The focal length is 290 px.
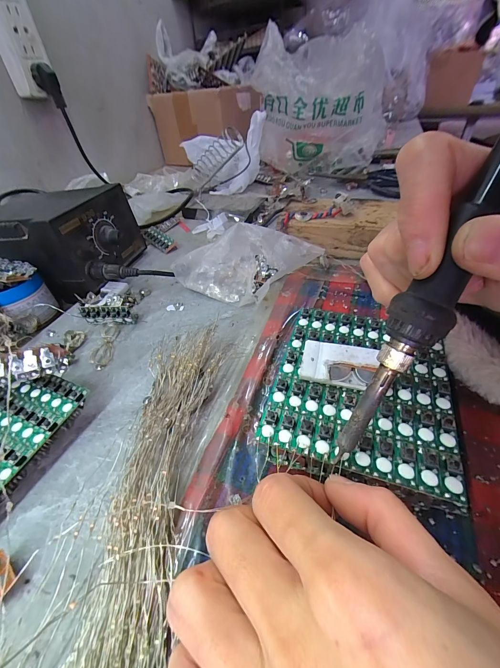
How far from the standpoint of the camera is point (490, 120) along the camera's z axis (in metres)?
1.256

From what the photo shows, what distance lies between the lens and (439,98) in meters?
1.173

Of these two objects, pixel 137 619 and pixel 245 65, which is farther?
pixel 245 65

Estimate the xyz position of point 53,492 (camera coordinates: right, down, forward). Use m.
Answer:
(-0.113, 0.091, 0.168)

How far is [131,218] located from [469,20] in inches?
67.54

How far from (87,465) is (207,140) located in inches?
21.13

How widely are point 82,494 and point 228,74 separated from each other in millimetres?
828

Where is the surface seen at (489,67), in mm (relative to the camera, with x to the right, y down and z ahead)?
(1011, -1124, 1236)

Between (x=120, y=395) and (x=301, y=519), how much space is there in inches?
6.64

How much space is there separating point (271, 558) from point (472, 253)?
4.58 inches

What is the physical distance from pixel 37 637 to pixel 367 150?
0.753m

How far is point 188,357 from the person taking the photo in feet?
0.696

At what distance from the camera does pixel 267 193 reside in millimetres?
516

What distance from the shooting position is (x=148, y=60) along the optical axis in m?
0.588

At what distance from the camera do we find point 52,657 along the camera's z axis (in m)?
0.120

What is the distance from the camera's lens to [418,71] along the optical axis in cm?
109.1

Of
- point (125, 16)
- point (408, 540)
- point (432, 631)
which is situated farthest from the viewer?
point (125, 16)

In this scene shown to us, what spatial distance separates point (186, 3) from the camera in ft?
2.014

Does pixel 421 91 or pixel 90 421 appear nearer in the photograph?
pixel 90 421

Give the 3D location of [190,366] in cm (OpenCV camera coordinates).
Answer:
(-4.1, 2.3, 20.4)

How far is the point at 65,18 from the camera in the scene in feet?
1.502

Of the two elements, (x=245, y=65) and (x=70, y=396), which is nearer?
(x=70, y=396)

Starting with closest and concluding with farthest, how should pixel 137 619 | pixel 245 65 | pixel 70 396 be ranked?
1. pixel 137 619
2. pixel 70 396
3. pixel 245 65
